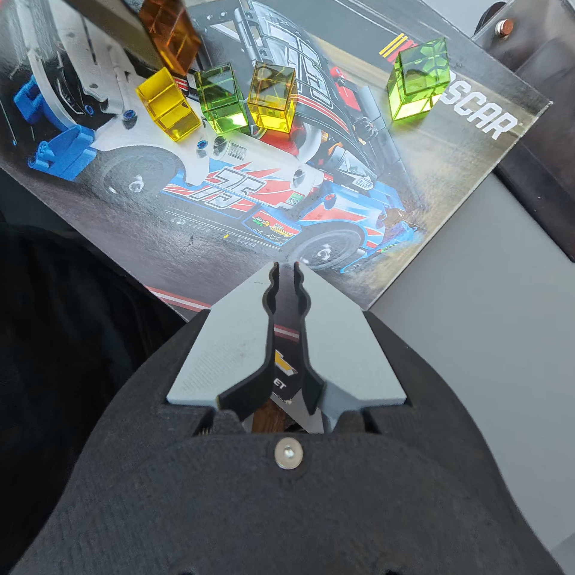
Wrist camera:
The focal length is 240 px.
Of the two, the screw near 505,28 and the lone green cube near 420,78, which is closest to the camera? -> lone green cube
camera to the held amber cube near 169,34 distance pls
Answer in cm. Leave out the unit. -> 15.1
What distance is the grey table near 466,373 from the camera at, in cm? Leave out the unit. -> 23.7
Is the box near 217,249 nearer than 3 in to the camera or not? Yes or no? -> no
